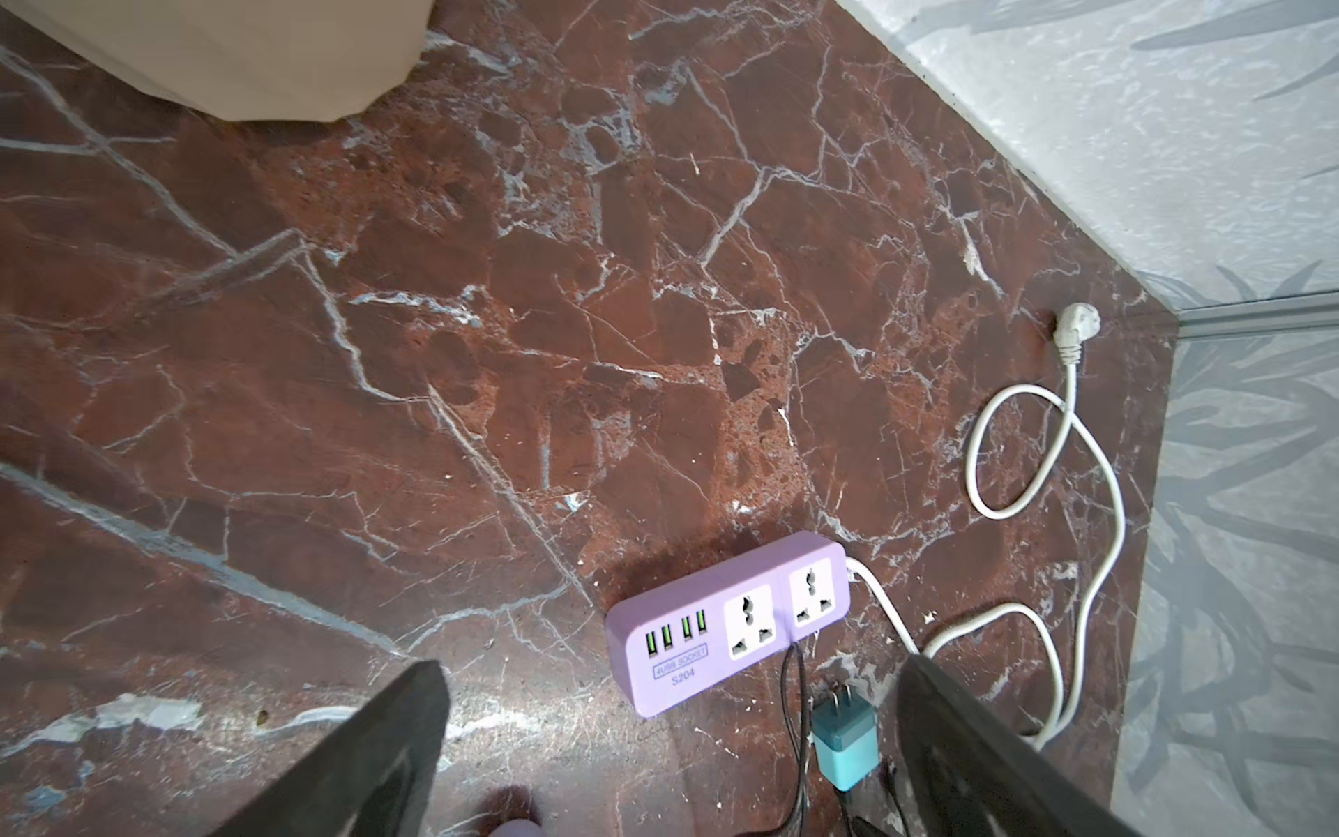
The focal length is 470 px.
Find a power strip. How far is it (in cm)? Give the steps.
Position in the image: (690, 632)
Endpoints: (706, 569), (754, 663)
Size in pixels = √((754 − 706)² + (663 − 569)²) = 106 px
Actual size ≈ 6.0 cm
Distance = focal length × actual size / size in pixels = 470 × 6.0 / 106 = 26.6 cm
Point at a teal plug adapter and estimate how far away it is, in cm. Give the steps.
Position in the image: (844, 719)
Endpoints: (814, 742), (876, 734)
Size in pixels = √((876 − 814)² + (742 − 734)²) = 63 px
Actual size ≈ 4.6 cm
Distance = focal length × actual size / size in pixels = 470 × 4.6 / 63 = 34.3 cm
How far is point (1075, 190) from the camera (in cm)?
48.3
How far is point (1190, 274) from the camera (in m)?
0.581
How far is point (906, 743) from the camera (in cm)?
9.0
